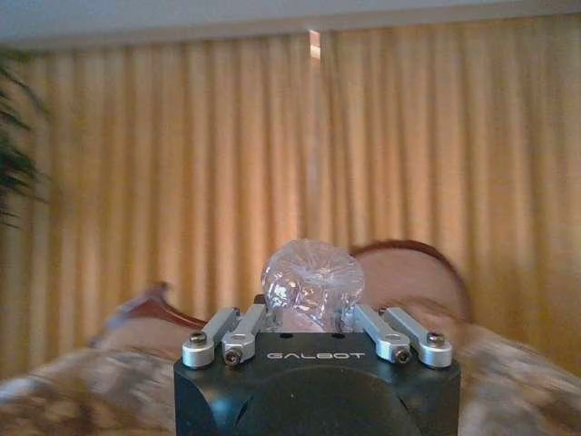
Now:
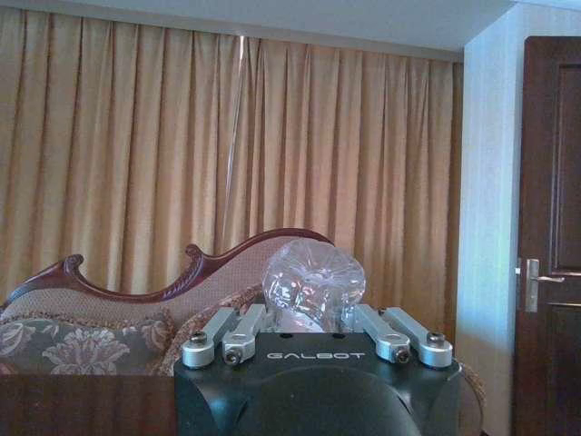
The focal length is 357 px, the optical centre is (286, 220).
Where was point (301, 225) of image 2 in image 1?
[400, 235]
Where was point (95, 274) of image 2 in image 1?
[185, 302]
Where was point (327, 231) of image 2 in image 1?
[431, 239]
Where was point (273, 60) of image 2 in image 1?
[351, 51]
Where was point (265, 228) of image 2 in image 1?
[357, 240]
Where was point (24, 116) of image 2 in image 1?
[112, 147]
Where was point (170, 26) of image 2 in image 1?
[239, 36]
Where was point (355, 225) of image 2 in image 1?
[465, 229]
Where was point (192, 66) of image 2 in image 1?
[265, 73]
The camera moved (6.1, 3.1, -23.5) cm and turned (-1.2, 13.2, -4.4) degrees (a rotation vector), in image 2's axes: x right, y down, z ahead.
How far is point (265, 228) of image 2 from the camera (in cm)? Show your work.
Match in image 1: (357, 240)
Lens distortion: small
Corrected for the turn = (357, 240) rotated by (1.2, -13.2, 4.4) degrees = (272, 234)
Shift in x = 272 − 265 = 7 px, too small to triangulate
Depth ≈ 237.5 cm
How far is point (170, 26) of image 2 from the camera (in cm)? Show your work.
Match in image 1: (239, 36)
Lens distortion: small
Corrected for the turn = (239, 36) rotated by (1.2, -13.2, 4.4) degrees = (166, 9)
Shift in y = 9 − 26 = -17 px
Pixels from centre = 9 − 220 = -211 px
Depth = (focal length × move down − pixels from centre × move ahead) ÷ shift = (357 × 3.1 − (-211) × (-23.5)) ÷ (-17) = (1106.7 − 4958.5) ÷ (-17) = -3851.8 ÷ (-17) = 226.6 cm
